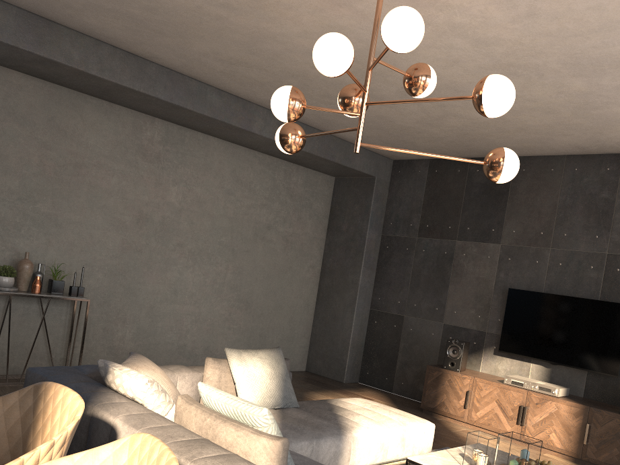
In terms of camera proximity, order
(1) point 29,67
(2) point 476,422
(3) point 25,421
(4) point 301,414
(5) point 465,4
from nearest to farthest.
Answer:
(3) point 25,421 < (5) point 465,4 < (4) point 301,414 < (1) point 29,67 < (2) point 476,422

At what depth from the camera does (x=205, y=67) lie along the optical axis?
5.51 m

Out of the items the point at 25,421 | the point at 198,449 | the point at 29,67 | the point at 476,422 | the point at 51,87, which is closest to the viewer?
the point at 25,421

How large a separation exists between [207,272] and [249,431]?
15.2 feet

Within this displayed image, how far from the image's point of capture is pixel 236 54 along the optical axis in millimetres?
5049

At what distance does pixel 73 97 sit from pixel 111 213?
1145mm

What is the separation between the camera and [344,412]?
14.3 feet

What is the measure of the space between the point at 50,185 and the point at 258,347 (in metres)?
3.23

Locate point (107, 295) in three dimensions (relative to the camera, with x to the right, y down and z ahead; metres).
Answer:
(-2.10, 0.66, 6.15)

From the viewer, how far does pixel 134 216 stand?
6.33 m

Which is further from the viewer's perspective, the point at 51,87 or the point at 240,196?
the point at 240,196

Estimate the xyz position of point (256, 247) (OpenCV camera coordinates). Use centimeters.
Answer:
(-67, 19, 751)

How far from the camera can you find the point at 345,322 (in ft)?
25.8

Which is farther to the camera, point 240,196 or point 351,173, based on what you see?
point 351,173

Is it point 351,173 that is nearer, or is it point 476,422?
point 476,422

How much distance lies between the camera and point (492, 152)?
320 centimetres

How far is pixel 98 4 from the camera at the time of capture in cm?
448

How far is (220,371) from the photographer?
4.11 metres

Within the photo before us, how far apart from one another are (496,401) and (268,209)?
3578 millimetres

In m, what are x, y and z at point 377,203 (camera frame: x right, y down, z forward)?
(0.89, -0.38, 7.95)

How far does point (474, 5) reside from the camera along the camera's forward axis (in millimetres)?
3569

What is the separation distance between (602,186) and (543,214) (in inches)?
25.4

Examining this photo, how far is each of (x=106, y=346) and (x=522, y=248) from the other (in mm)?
4637
